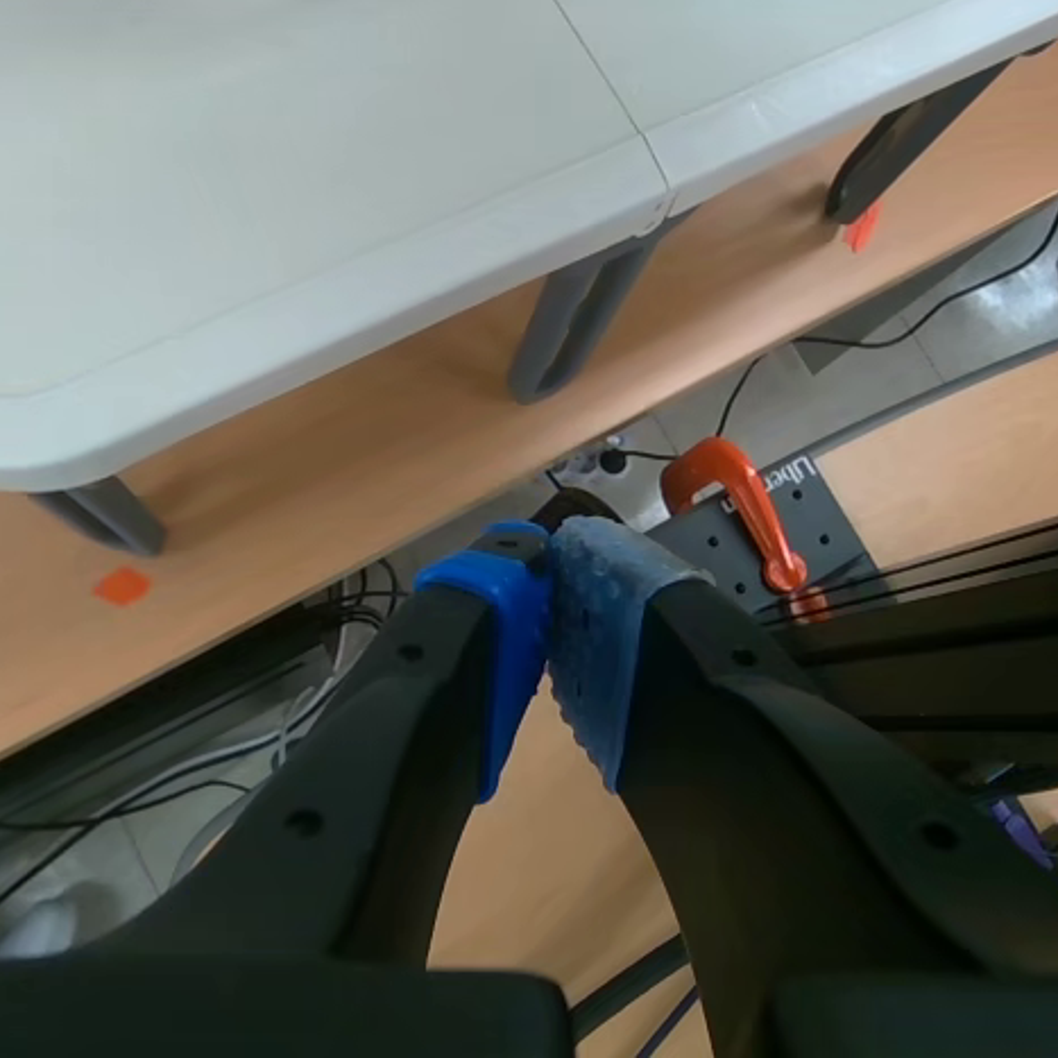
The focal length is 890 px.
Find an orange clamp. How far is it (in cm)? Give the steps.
Position in the image: (735, 492)
Edges: (682, 456), (807, 581)
Size in the image = √((807 - 682)² + (581 - 456)²) = 177 px
Actual size ≈ 10.4 cm
Depth = focal length × actual size / size in the image = 890 × 10.4 / 177 = 52.3 cm
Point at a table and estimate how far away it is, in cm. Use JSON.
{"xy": [191, 152], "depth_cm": 29.6}
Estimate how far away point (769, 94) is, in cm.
32.4
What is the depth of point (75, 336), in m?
0.278
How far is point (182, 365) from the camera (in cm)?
28.3
